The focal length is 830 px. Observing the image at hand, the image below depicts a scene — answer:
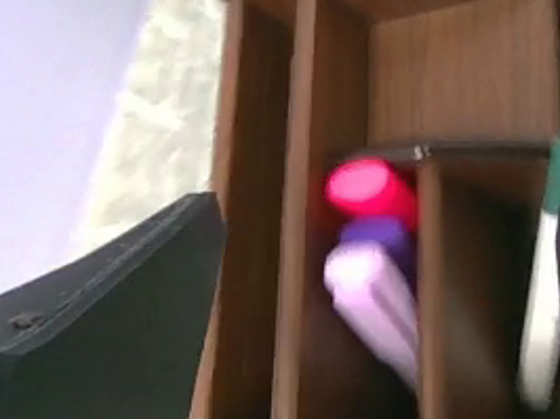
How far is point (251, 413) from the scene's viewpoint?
0.31 m

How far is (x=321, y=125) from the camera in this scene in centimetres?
31.2

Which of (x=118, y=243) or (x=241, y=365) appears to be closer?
(x=118, y=243)

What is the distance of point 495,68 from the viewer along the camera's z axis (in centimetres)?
31.4

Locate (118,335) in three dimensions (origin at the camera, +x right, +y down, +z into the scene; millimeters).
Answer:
(-19, 15, 107)

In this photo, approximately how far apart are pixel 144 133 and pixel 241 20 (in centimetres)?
21.9

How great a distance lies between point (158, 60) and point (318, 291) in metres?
0.30

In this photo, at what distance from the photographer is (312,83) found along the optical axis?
31.2 centimetres

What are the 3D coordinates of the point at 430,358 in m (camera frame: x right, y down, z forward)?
(0.051, 0.050, 0.281)

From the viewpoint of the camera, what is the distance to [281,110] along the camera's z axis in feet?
1.11

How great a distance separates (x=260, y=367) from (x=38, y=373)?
238 millimetres

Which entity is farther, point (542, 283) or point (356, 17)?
point (356, 17)

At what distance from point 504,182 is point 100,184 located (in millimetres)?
313

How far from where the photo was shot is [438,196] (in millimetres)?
295

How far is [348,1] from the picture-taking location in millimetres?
334

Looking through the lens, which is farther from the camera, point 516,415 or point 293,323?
point 516,415

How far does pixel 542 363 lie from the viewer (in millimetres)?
321

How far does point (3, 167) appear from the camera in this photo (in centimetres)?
51.1

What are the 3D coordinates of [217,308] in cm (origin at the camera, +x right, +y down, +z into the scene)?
(-2.1, 3.4, 30.7)

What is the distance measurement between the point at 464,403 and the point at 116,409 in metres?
0.20

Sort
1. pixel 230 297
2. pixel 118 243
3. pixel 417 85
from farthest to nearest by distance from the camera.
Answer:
pixel 417 85 → pixel 230 297 → pixel 118 243

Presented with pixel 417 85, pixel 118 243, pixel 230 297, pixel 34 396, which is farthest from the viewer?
pixel 417 85

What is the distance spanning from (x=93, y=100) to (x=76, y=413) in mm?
474
